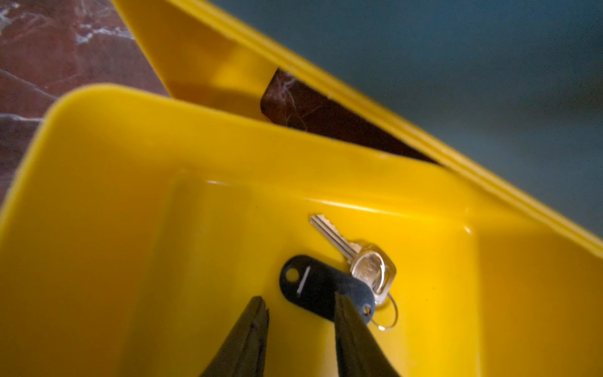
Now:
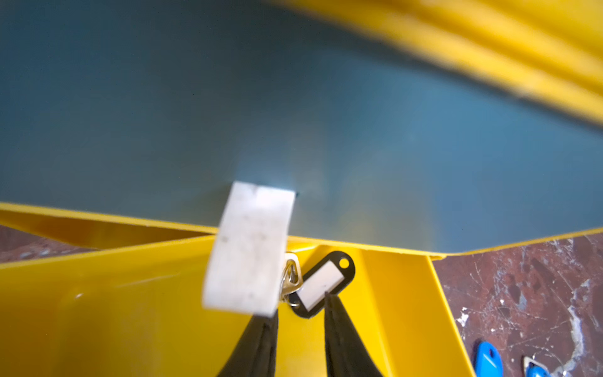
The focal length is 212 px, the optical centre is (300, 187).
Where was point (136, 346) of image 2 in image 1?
[223, 250]
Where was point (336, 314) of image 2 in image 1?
on the gripper
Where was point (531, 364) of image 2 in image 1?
out of view
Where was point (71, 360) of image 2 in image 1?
[164, 237]
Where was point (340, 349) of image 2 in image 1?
on the gripper
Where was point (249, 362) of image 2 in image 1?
on the gripper
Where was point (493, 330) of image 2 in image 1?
out of view
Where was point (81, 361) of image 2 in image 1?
[173, 242]
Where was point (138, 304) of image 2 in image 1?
[231, 208]
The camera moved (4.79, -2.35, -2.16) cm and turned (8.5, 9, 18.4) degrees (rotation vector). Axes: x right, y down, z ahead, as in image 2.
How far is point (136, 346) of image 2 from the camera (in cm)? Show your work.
Match in image 1: (223, 250)
Lens distortion: small, but non-square pixels can throw off triangulation
Depth by eye ~ 11.1 cm
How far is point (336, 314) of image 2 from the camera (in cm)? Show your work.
Match in image 1: it moves with the camera, so can't triangulate
Depth by eye ~ 7.8 cm
